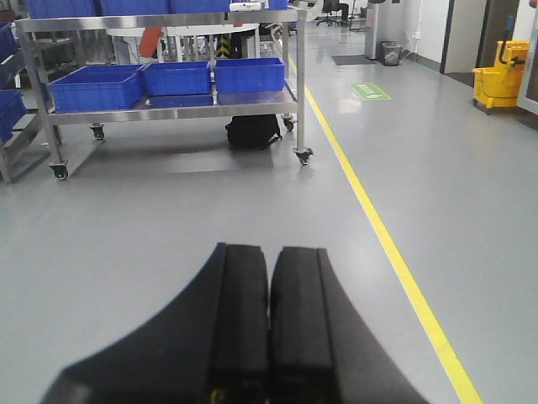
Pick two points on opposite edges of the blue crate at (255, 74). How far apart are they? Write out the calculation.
True span ≈ 43.3 cm
Edge pixels: (215, 76), (284, 74)
Span in pixels = √((284 − 215)² + (76 − 74)²) = 69 px
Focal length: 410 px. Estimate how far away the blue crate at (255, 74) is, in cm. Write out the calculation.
Distance from the camera = focal length × true span ÷ span in pixels = 410 × 43.3 ÷ 69 = 257.3 cm
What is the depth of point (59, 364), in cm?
122.2
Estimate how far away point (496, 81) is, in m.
3.233
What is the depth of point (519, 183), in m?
2.175
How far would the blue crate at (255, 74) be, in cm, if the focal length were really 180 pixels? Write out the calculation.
Distance from the camera = focal length × true span ÷ span in pixels = 180 × 43.3 ÷ 69 = 113.0 cm
